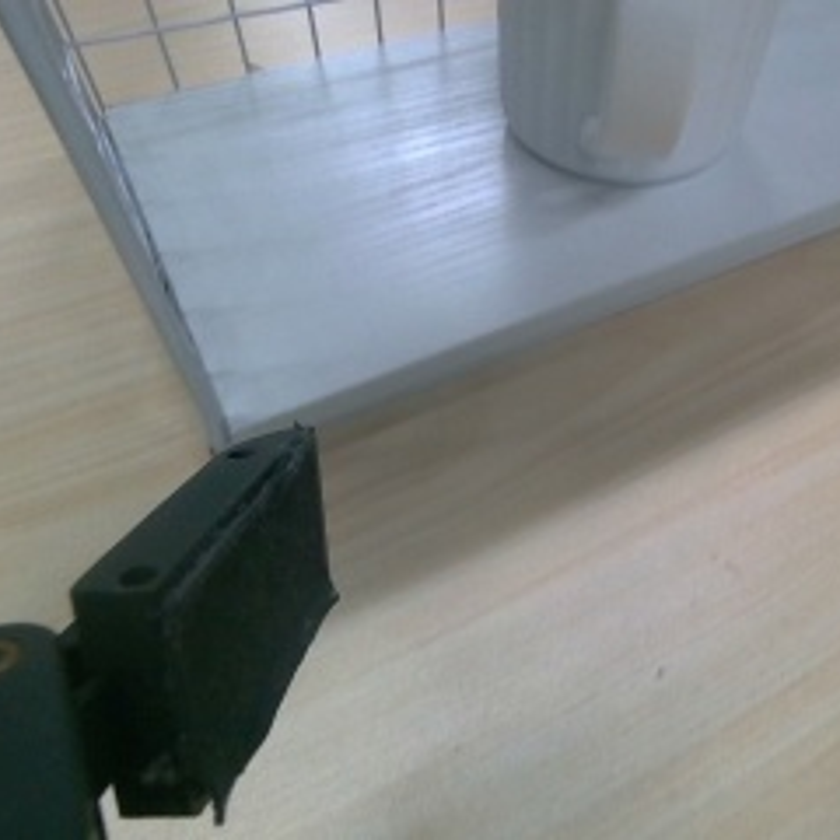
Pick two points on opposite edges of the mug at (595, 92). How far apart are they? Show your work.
Actual size ≈ 7.6 cm
Edges: (502, 92), (750, 92)
Size in the image = 750 − 502 = 248 px
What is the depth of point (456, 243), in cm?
21.9
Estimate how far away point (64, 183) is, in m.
0.250
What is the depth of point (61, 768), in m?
0.051
